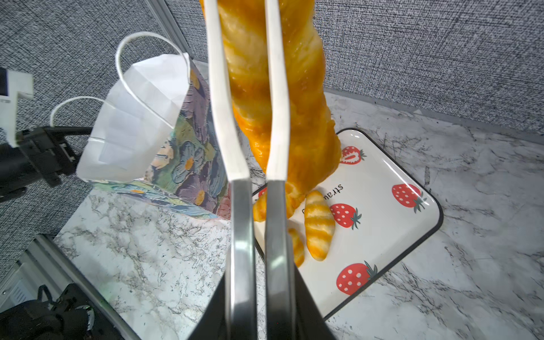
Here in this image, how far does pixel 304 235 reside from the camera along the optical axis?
0.413m

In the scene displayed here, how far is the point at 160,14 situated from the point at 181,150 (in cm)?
64.9

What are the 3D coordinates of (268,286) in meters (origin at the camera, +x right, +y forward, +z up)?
(0.001, 0.062, -0.038)

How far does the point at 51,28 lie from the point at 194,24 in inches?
14.42

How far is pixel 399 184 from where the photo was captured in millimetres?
415

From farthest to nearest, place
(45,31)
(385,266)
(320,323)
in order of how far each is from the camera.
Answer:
(45,31) > (385,266) > (320,323)

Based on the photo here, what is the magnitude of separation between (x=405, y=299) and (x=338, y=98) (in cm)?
45.3

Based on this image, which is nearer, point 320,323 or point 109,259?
point 320,323

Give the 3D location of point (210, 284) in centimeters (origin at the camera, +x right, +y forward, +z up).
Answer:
(-11.5, 41.2, -24.7)

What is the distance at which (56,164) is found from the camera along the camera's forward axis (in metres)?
0.262

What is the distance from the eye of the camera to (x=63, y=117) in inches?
20.99

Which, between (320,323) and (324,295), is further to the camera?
(324,295)

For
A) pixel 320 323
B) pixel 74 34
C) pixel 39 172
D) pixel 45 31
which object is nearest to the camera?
pixel 320 323

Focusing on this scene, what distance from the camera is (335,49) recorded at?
0.496 m

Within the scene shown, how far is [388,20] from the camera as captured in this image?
0.396 m

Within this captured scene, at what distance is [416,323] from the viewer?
0.325 meters

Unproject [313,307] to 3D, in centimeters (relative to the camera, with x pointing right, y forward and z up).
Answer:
(1.7, 6.5, -4.6)

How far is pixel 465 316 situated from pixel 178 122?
0.540 meters

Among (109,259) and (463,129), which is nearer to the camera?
(463,129)

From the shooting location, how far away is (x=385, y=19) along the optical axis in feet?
1.304

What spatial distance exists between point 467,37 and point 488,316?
46.0cm

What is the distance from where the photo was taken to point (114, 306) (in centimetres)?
43.3

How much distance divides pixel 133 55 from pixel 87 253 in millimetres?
578
